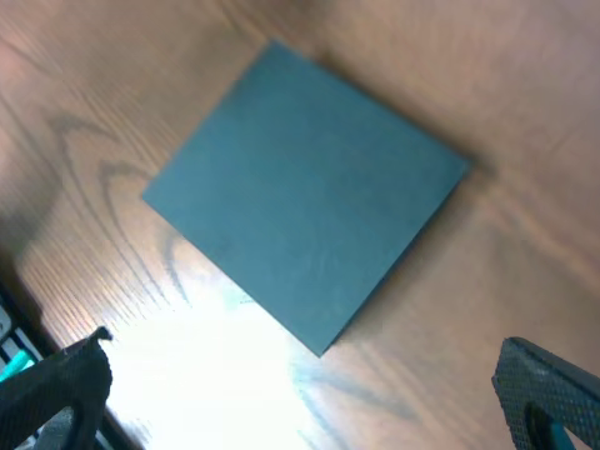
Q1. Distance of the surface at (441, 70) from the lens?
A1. ~40.7 centimetres

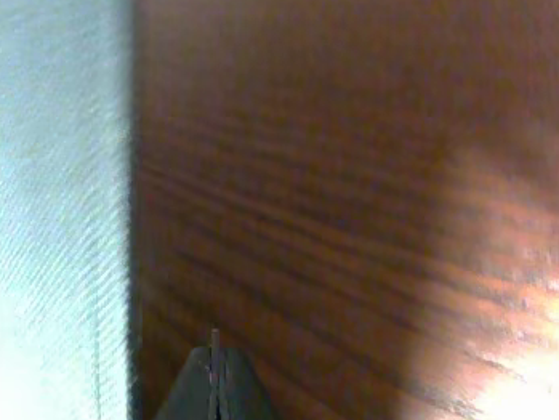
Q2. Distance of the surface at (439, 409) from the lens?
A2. ~14.8 centimetres

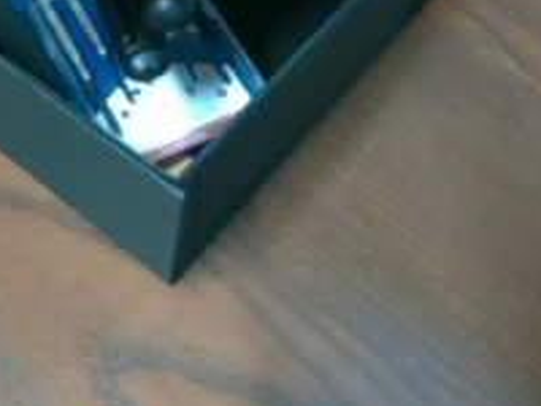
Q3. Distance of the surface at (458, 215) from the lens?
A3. ~38.5 centimetres

